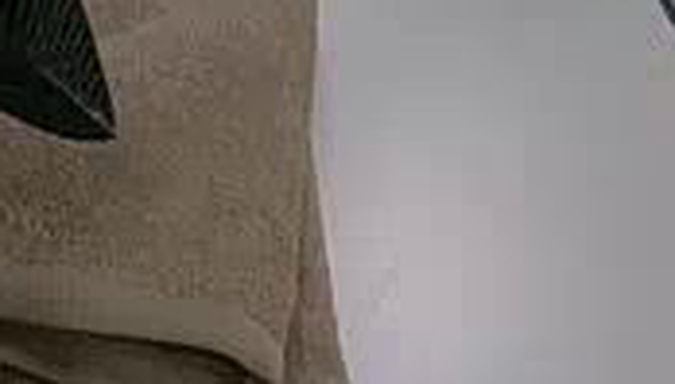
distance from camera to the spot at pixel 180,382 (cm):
25.2
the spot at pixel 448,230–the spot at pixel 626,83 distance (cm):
25.4
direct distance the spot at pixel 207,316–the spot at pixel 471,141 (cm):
21.6
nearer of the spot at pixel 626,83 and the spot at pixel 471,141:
spot at pixel 471,141
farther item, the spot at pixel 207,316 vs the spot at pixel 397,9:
spot at pixel 397,9
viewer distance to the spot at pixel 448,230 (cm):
37.3
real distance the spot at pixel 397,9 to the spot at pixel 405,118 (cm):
8.8
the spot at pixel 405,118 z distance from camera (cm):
41.2
